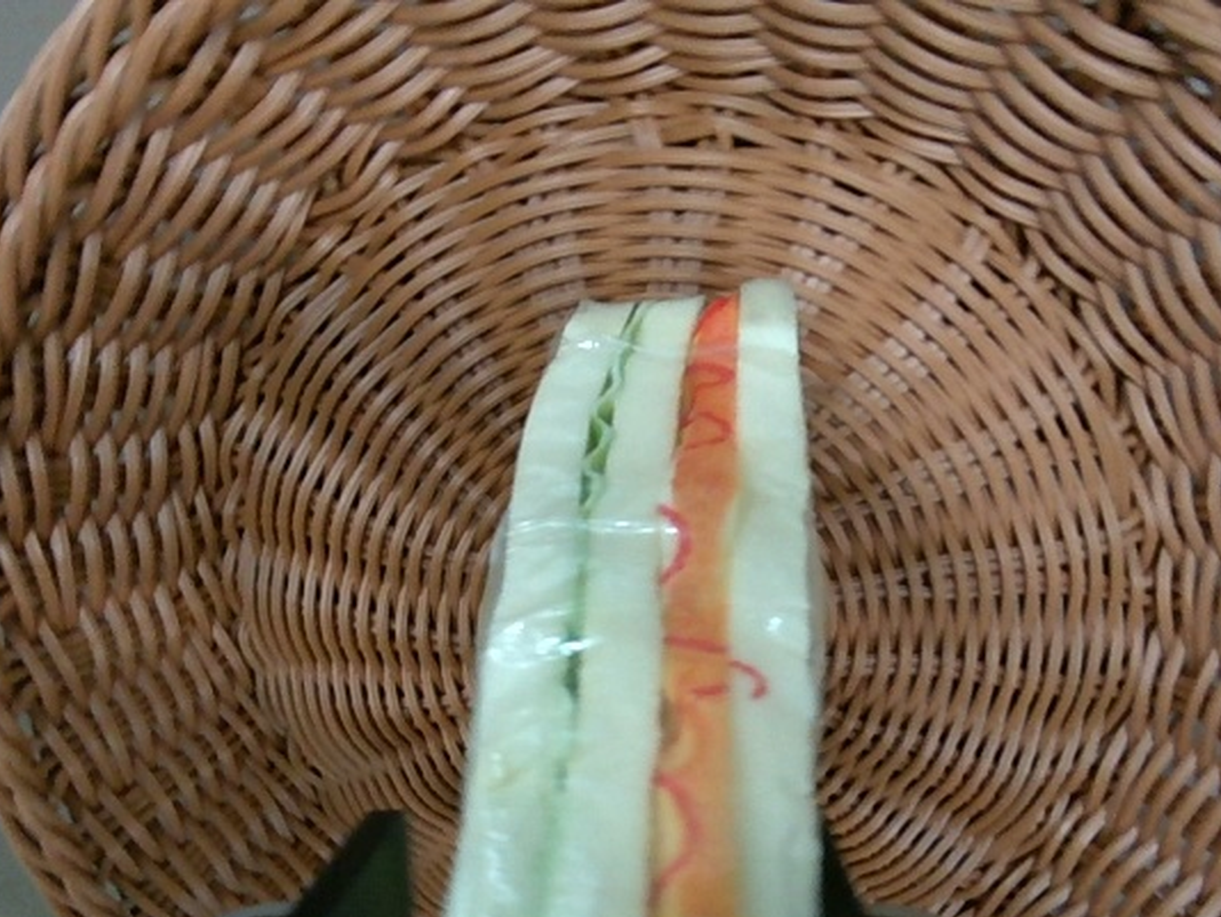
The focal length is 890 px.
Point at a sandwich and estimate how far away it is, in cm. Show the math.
Pixel: (650, 687)
Edge pixels: (476, 688), (819, 688)
Apparent size = 819 - 476 = 343 px
Actual size ~ 5.0 cm
Distance = focal length * actual size / apparent size = 890 * 5.0 / 343 = 13.0 cm
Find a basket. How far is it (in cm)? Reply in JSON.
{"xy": [273, 458], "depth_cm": 20.9}
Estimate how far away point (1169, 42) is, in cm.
13.5
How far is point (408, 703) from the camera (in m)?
0.219
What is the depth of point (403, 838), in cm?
15.5
